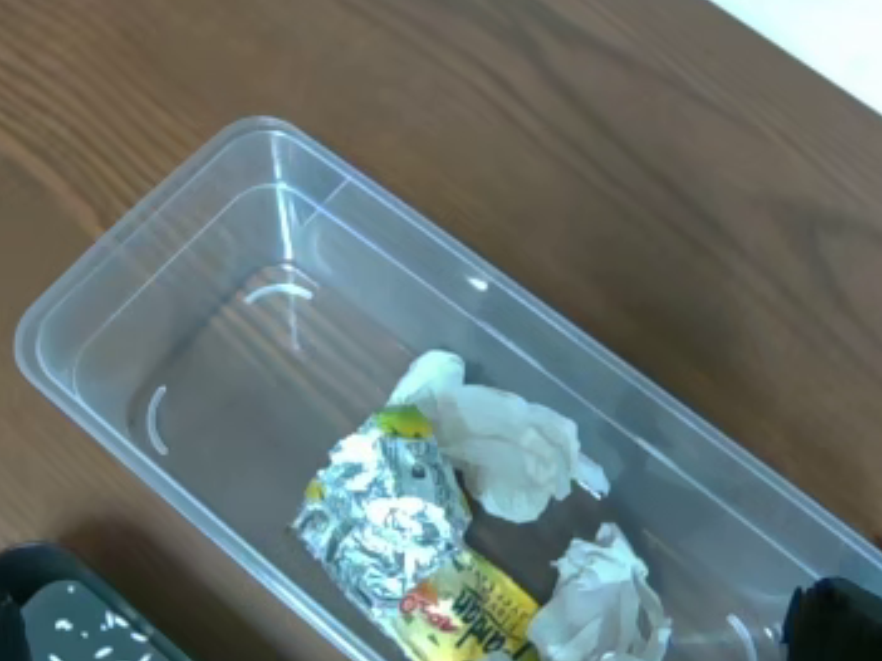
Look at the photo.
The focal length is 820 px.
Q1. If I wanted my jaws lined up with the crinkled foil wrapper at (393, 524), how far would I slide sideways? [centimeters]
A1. left 0.3cm

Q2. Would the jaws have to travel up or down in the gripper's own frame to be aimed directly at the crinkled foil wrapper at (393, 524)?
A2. down

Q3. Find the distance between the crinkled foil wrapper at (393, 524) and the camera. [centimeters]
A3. around 31.4cm

